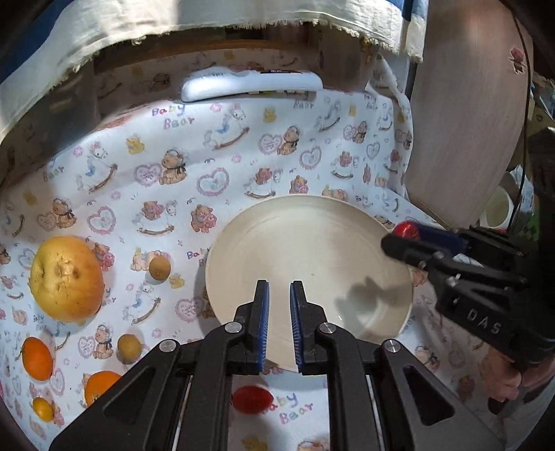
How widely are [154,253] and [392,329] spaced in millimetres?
248

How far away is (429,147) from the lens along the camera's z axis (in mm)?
269

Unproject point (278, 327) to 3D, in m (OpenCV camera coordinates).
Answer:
(0.002, 0.078, 0.162)

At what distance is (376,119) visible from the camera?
274mm

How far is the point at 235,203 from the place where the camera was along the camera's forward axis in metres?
0.248

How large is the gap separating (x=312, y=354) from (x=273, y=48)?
1.233 ft

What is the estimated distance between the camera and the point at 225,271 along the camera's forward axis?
186 millimetres

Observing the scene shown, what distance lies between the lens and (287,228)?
236mm

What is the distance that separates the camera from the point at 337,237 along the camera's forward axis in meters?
0.232

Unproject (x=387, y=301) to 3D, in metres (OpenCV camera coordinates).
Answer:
(0.107, 0.068, 0.177)

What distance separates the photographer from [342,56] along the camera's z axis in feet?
0.673

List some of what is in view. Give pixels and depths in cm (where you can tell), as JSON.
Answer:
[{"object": "cream plate", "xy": [312, 239], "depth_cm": 22.8}, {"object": "large yellow fruit", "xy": [66, 278]}, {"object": "bear-print cloth", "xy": [215, 180], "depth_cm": 21.5}, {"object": "cup", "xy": [500, 205]}, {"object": "red cherry tomato", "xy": [252, 399], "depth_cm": 11.2}, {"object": "strawberry", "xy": [407, 230], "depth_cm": 13.6}]

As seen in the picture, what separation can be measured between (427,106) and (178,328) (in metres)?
0.448

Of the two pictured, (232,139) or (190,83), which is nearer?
(190,83)

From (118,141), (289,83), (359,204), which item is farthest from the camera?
(359,204)

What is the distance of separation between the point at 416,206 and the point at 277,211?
0.278 metres

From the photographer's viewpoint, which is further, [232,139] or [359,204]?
[359,204]

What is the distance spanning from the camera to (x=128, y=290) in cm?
17.9
